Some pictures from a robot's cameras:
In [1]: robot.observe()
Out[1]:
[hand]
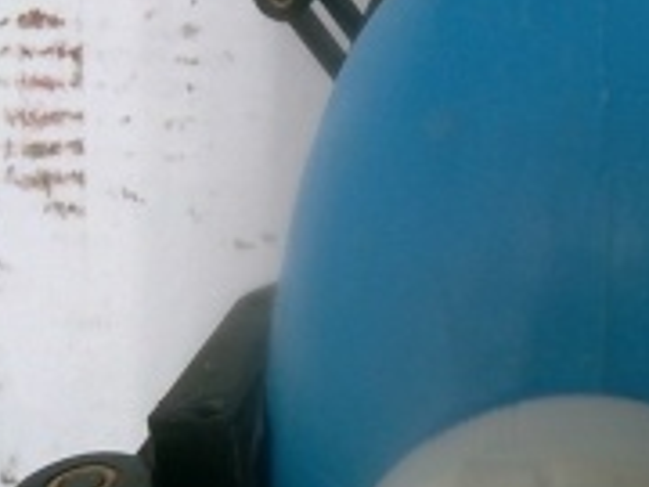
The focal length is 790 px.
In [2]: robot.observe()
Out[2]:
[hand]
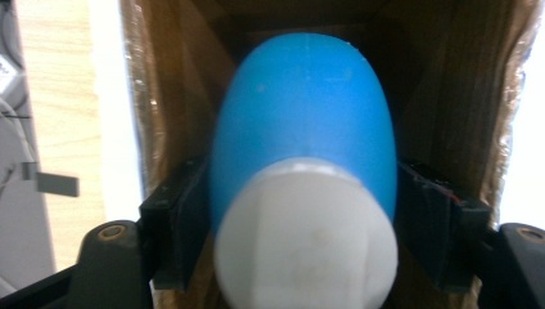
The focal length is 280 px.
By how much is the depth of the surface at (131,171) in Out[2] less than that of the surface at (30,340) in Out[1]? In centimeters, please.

12.7 cm.

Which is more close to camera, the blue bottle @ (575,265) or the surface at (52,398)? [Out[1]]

The blue bottle @ (575,265).

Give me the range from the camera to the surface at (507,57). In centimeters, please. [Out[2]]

7.2 cm.

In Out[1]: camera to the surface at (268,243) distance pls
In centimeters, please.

35.8 cm.

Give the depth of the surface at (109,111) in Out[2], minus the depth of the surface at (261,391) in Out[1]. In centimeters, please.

17.2 cm.

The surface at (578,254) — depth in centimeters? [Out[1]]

6.6 cm.

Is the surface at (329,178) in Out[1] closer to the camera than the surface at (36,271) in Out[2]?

Yes.

